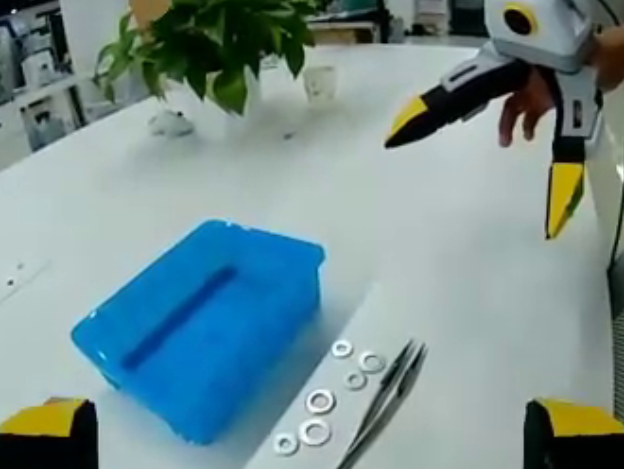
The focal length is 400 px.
Is the gap between the camera and the spot at column 21, row 137 smaller than 300 cm?
a: Yes
b: No
Answer: a
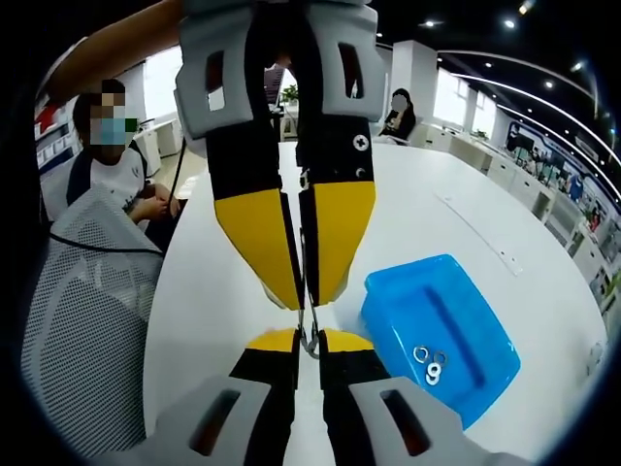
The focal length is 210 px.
Is the gap between the camera and the spot at column 392, row 133 smaller than 400 cm?
a: Yes
b: No
Answer: a
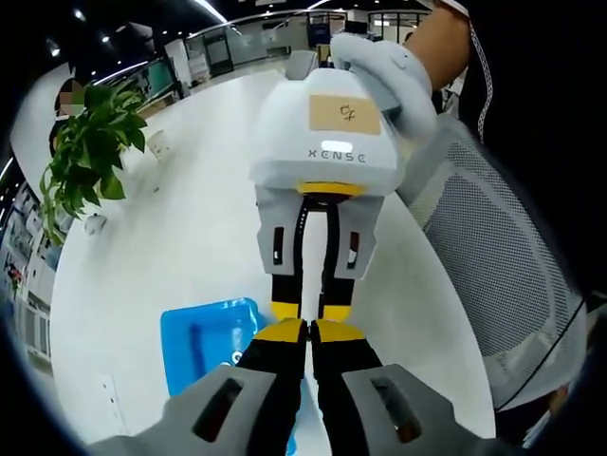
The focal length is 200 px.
Is the gap between the camera and the spot at column 174, row 175 smaller than 70 cm?
a: No
b: Yes
Answer: b
